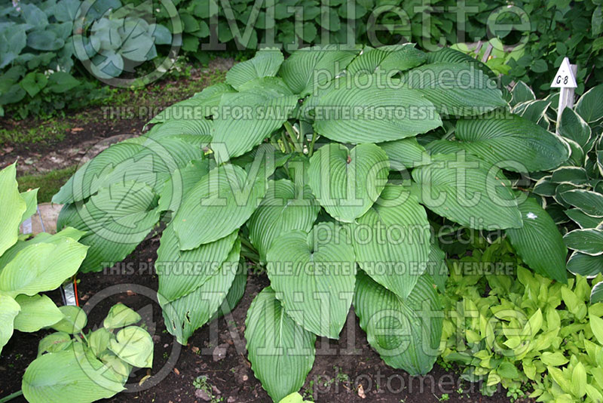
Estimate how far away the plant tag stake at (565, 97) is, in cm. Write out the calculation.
Edge pixels: (569, 61), (556, 127)
True size ~ 27.6 cm
Apparent size = sqrt((569 - 556)**2 + (127 - 61)**2) = 67 px
Focal length ~ 520 px
Depth = focal length * true size / apparent size = 520 * 27.6 / 67 = 214.2 cm
